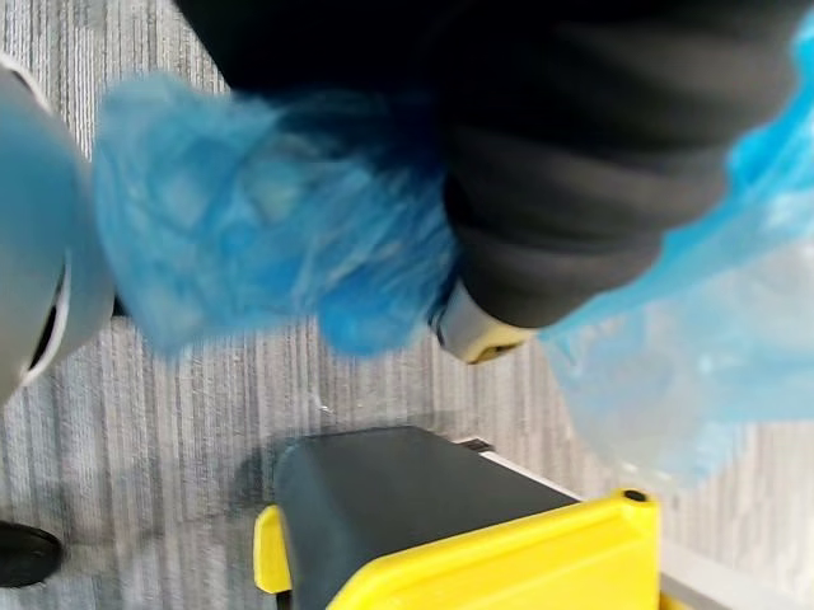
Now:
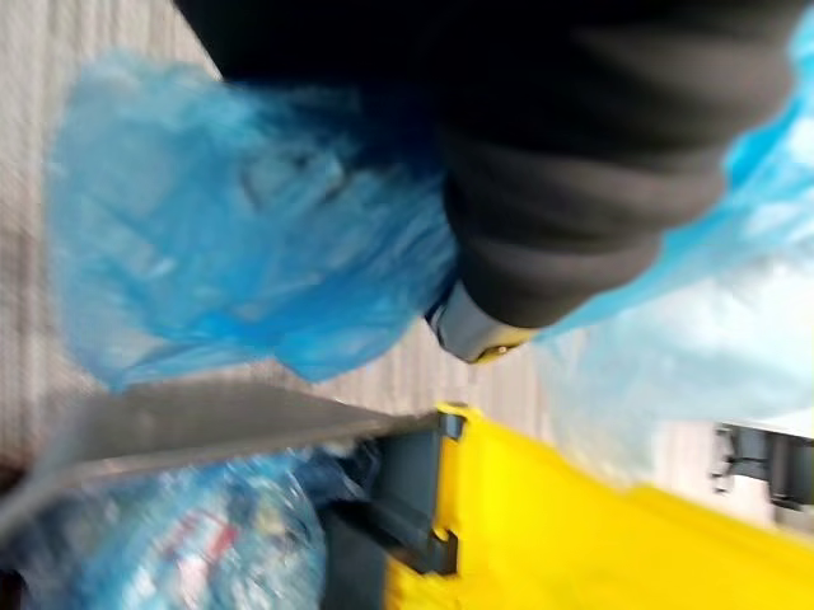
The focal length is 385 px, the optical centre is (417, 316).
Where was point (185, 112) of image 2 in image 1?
moved
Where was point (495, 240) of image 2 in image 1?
on the gripper
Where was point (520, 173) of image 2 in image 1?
on the gripper
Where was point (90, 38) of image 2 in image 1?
hidden
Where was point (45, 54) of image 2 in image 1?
hidden
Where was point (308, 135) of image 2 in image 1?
moved
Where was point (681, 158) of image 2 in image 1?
on the gripper
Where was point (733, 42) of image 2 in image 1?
on the gripper
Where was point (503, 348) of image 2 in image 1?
on the gripper
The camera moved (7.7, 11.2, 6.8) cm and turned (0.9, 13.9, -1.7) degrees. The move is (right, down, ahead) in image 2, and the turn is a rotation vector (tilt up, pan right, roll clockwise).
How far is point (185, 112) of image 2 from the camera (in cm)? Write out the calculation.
Match in image 1: it moved, so can't triangulate
Depth: about 7.9 cm
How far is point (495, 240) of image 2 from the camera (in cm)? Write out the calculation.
Match in image 1: it moves with the camera, so can't triangulate
Depth: about 6.8 cm
